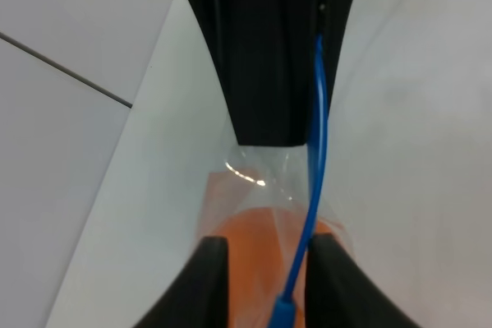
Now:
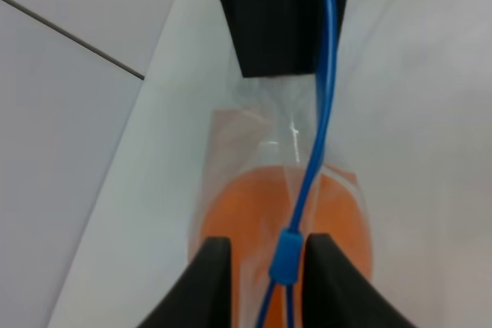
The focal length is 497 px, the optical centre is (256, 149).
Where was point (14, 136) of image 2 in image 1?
[1, 166]
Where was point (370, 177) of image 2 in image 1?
[354, 212]
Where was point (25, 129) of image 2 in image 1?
[13, 159]
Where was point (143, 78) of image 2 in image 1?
[130, 106]
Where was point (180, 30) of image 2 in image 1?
[167, 60]
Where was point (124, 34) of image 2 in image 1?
[112, 63]
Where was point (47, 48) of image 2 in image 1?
[35, 80]
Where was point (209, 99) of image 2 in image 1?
[197, 130]
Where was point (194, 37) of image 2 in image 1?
[181, 67]
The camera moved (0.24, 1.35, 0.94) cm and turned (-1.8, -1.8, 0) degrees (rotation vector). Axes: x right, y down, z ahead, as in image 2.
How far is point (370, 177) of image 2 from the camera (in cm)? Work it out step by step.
Same point in image 1: (354, 212)
Lens distortion: small
Without the rotation = (354, 212) rotated by (1.8, 1.8, 0) degrees = (370, 197)
Shift in y = 197 − 177 = 20 px
Pixels from centre = 197 − 149 = 48 px
Depth = (focal length × move down − pixels from centre × move ahead) / shift = (497 × 1.35 − 48 × 0.94) / 20 = (670.95 − 45.12) / 20 = 625.83 / 20 = 31.3 cm
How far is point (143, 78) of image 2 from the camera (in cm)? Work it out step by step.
Same point in image 1: (130, 106)
Lens distortion: small
Without the rotation = (130, 106) rotated by (1.8, 1.8, 0) degrees = (146, 91)
Shift in y = 91 − 78 = 13 px
Pixels from centre = 91 − 149 = -58 px
Depth = (focal length × move down − pixels from centre × move ahead) / shift = (497 × 1.35 − (-58) × 0.94) / 13 = (670.95 − (-54.52)) / 13 = 725.47 / 13 = 55.8 cm
